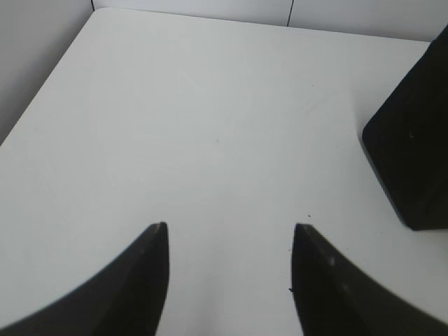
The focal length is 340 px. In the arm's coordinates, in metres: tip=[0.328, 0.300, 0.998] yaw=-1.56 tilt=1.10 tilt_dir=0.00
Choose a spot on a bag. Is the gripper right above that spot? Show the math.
Bag: pixel (413, 140)
Going straight down, the gripper lands: below the image
Gap right in the image ≈ 0.207 m
Gap up in the image ≈ 0.217 m
Image right, in the arm's axes = (cos(yaw), sin(yaw)) = (cos(-1.56), sin(-1.56)) = (0.011, -1.000)
Image up, in the arm's axes = (-sin(yaw), cos(yaw)) = (1.000, 0.011)
Move = gap right × image right + gap up × image up = 0.207 × (0.011, -1.000) + 0.217 × (1.000, 0.011) = (0.219, -0.205) m
Goal = tip + move = (0.328, 0.300) + (0.219, -0.205) = (0.547, 0.095) m
Distance to move = √(0.219² + (-0.205)²) = 0.300 m
Lined up (within 0.02 m)? 0.300 ≥ 0.02, so no
